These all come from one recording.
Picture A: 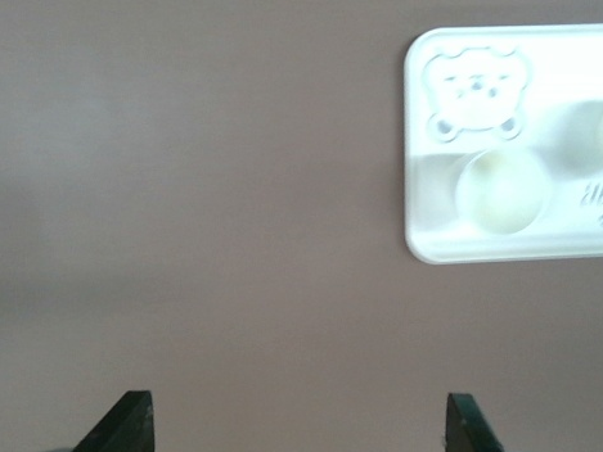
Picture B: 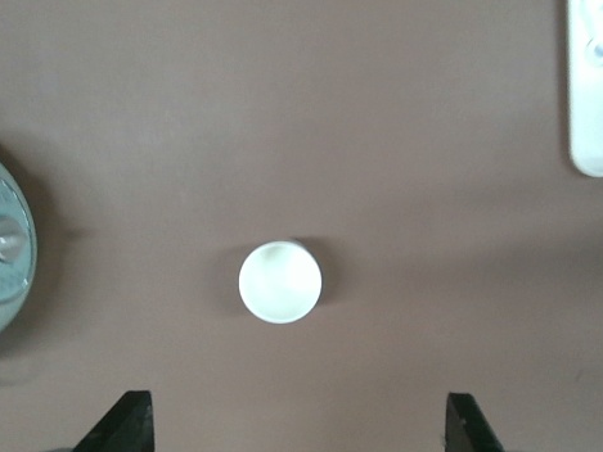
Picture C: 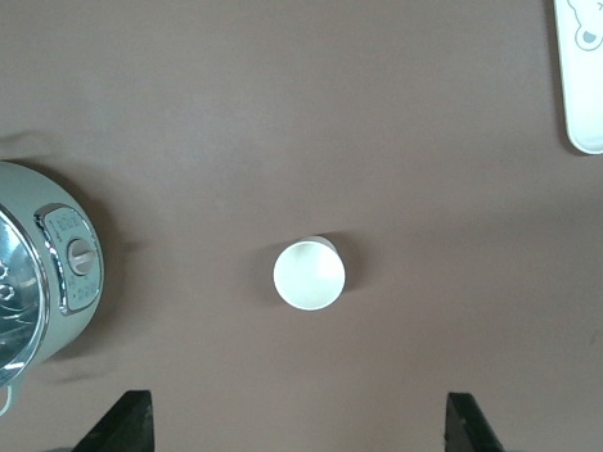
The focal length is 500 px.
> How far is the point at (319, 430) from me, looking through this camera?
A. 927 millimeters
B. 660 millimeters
B
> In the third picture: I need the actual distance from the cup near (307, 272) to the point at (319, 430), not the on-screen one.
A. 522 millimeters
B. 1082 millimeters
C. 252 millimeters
C
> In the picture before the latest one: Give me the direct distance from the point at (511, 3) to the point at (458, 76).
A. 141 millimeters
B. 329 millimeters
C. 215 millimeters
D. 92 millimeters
D
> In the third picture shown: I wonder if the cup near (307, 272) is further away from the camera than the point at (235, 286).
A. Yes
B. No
B
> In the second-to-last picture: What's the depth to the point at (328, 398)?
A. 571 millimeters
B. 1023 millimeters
A
